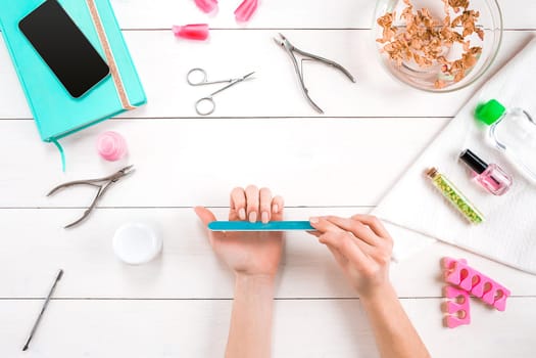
> How far off is the teal nail file at [260, 226] from whoever took this picture? Give it in cm. Answer in JSON.
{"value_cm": 105.6}
> At what distance from the camera does the small pink bottle at [487, 174] appear? Give it in cm. Answer in JSON.
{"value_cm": 112.1}
> Is the white jar lid at [136, 243] more distant from the camera than 49cm? Answer in JSON.
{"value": true}
